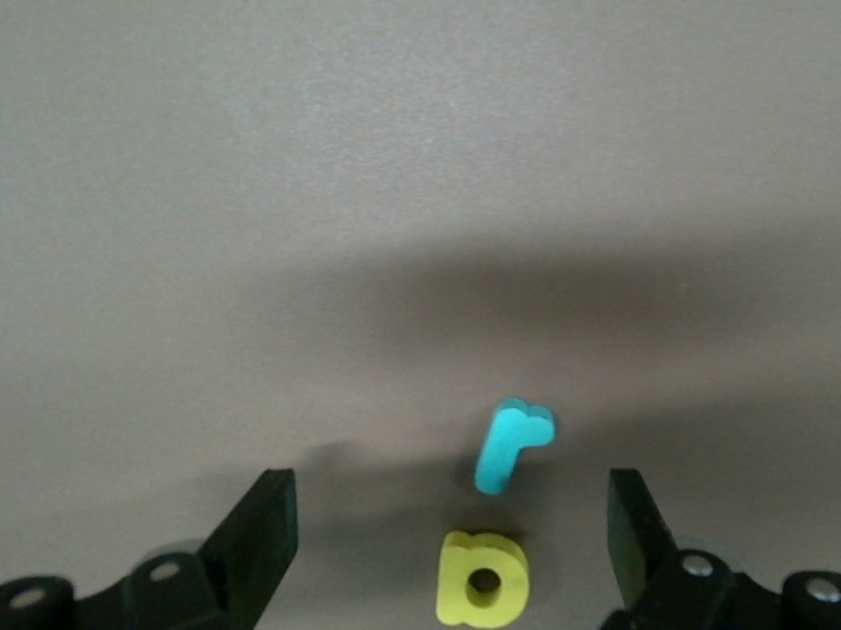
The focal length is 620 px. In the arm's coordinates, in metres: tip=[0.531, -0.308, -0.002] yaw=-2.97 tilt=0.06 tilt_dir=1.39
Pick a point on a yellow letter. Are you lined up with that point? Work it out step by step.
Yellow letter: at (466, 554)
Spot straight below the gripper: (455, 471)
Error right in the image ≈ 0.003 m
Error up in the image ≈ -0.021 m
Image right, in the arm's axes = (cos(yaw), sin(yaw)) = (cos(-2.97), sin(-2.97)) = (-0.985, -0.171)
Image up, in the arm's axes = (-sin(yaw), cos(yaw)) = (0.171, -0.985)
Move = error right · image right + error up · image up = 0.003 · (-0.985, -0.171) + (-0.021) · (0.171, -0.985) = (-0.007, 0.020) m
Goal = tip + move = (0.531, -0.308) + (-0.007, 0.020) = (0.524, -0.288) m
Length of the move = √((-0.007)² + 0.020²) = 0.021 m
Lined up (within 0.02 m)? 0.021 ≥ 0.02, so no
